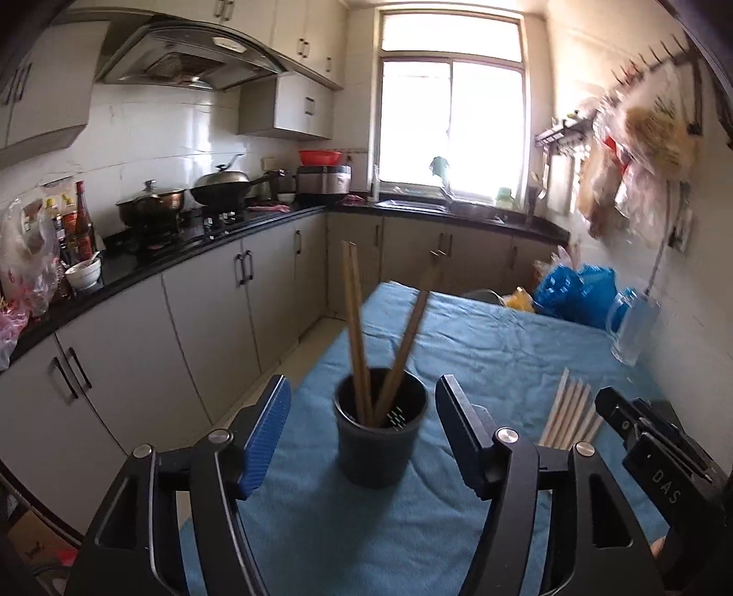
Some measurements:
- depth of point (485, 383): 38.7 cm.
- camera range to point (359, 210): 159.0 cm.
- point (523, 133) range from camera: 150.4 cm.
